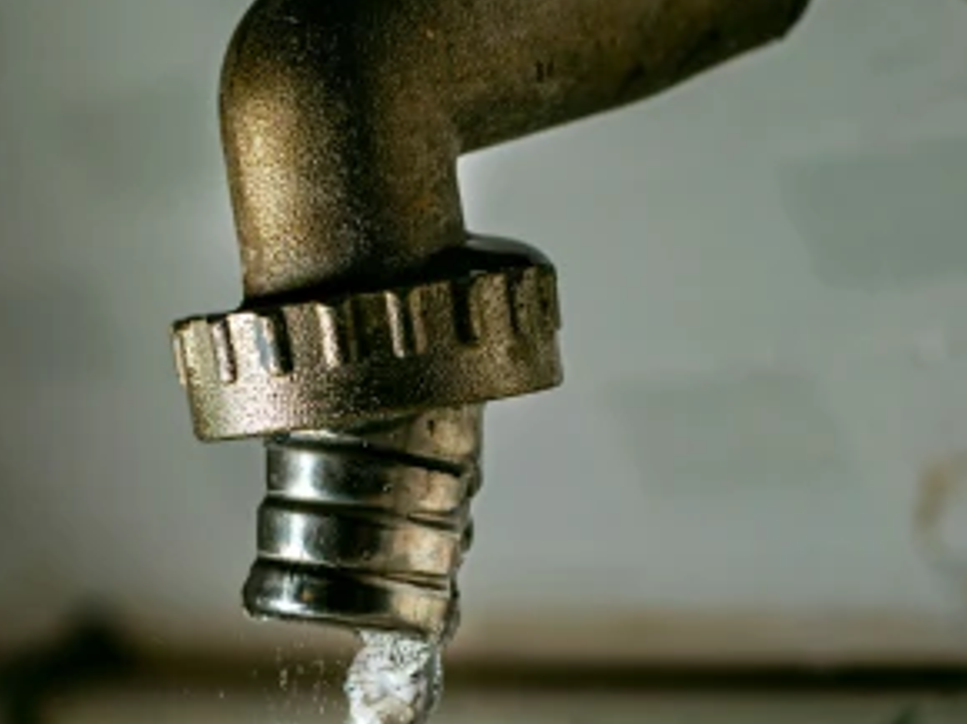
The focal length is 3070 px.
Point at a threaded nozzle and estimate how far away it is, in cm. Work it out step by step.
Location: (368, 525)
Edges: (261, 618), (485, 418)
Apparent span = √((485 − 261)² + (618 − 418)²) = 300 px
Actual span ≈ 2.5 cm
Depth = focal length × actual span / apparent span = 3070 × 2.5 / 300 = 25.6 cm
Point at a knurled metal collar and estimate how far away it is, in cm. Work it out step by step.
Location: (375, 348)
Edges: (185, 385), (558, 311)
Apparent span = √((558 − 185)² + (385 − 311)²) = 380 px
Actual span ≈ 3.1 cm
Depth = focal length × actual span / apparent span = 3070 × 3.1 / 380 = 25.0 cm
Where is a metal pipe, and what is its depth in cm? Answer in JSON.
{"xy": [551, 1], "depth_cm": 26.2}
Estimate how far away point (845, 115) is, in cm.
34.5
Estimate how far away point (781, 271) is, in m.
0.363
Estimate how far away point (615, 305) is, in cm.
38.2
